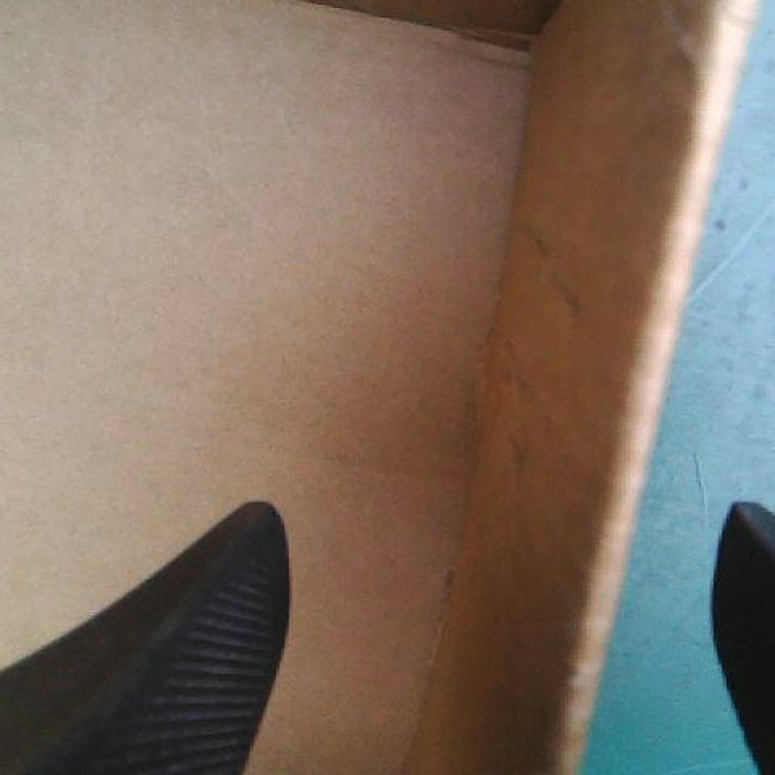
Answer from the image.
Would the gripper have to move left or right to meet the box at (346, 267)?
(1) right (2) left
2
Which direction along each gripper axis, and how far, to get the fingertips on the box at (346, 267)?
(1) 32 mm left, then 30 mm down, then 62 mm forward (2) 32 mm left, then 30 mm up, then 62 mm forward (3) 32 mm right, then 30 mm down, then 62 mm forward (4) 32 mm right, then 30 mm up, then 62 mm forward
2
